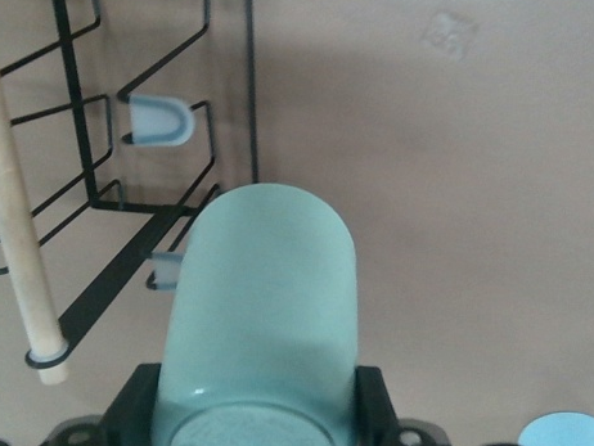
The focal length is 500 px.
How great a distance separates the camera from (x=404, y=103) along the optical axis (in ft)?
1.071

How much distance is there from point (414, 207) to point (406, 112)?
70 millimetres

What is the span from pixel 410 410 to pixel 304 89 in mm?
299

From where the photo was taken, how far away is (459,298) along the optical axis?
0.388 m

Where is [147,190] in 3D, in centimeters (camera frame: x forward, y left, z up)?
(38.1, 11.5, 2.5)

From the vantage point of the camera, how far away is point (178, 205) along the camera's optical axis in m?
0.378

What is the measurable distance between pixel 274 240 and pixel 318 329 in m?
0.034

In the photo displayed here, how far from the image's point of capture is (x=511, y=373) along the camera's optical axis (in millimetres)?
414

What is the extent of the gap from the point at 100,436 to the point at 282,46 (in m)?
0.265

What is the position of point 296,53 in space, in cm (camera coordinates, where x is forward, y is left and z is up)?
(32.1, 0.0, 11.1)

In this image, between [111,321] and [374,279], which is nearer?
[374,279]

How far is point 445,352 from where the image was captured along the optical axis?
41.4 centimetres

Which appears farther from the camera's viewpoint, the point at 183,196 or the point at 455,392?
the point at 455,392

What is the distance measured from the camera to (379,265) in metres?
0.384

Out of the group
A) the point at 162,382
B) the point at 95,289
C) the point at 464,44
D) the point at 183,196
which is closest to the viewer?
the point at 162,382

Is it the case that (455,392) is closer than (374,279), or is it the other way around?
(374,279)

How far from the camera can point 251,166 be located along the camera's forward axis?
0.361m

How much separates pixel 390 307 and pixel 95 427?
1.012 ft

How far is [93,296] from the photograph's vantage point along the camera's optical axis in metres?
0.278

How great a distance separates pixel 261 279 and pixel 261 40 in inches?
8.57

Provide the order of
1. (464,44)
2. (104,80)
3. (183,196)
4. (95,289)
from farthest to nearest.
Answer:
(183,196) > (104,80) > (464,44) > (95,289)

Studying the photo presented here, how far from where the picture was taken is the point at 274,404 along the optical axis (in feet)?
0.408

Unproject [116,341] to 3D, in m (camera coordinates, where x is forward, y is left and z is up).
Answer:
(0.457, 0.166, -0.108)
